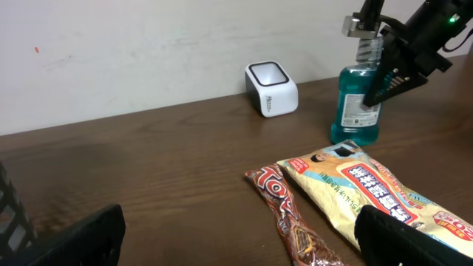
Query: Would the camera flash's light be weaker by the time it reached the packet at pixel (347, 182) than at the white barcode scanner? Format: JSON
Result: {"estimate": "no"}
Query: Suppose the image is rotated 180 degrees. Which of the packet at pixel (347, 182) or the white barcode scanner would end up nearer the bottom edge? Format: JSON
Result: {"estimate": "the white barcode scanner"}
Query: If a sheet slid horizontally across the camera's lens and covered the white barcode scanner before the bottle at pixel (355, 126), which side did it come in from, left or right? Format: JSON
Result: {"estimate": "left"}
Query: Passing an item from the spot of the packet at pixel (347, 182) to the spot of the white barcode scanner, which image direction does it move: left or right? Format: JSON
Result: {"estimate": "left"}
Query: With fake shallow focus locked on the nearest part of the scene, which of the packet at pixel (347, 182) or the white barcode scanner would look crisper? Format: JSON
Result: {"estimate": "the packet"}
